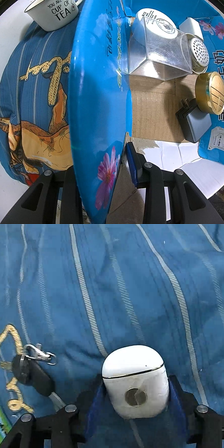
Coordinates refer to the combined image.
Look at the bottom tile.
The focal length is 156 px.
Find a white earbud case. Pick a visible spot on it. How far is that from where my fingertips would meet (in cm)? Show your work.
Where the fingertips would meet: pixel (136, 381), depth ≈ 12.9 cm
White earbud case: pixel (136, 381), depth ≈ 10.1 cm
Ahead = object depth - fingertip depth = 10.1 - 12.9 = -2.8 cm
Right of the fingertips ≈ 0.0 cm
Down from the fingertips ≈ -0.7 cm
Distance = √(ahead² + right² + down²) = √((-2.8)² + 0.0² + (-0.7)²) = 2.9 cm
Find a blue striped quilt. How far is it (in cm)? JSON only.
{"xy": [162, 267], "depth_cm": 12.4}
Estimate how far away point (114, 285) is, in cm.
13.2
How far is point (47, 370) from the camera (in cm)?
13.5
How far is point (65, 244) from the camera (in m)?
0.143
